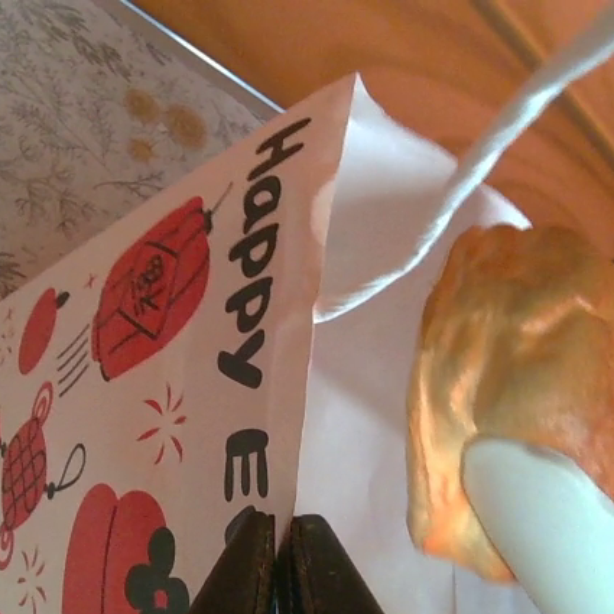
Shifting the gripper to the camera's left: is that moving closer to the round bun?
no

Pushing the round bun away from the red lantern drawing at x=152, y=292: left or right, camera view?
right

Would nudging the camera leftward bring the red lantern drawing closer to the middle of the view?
yes

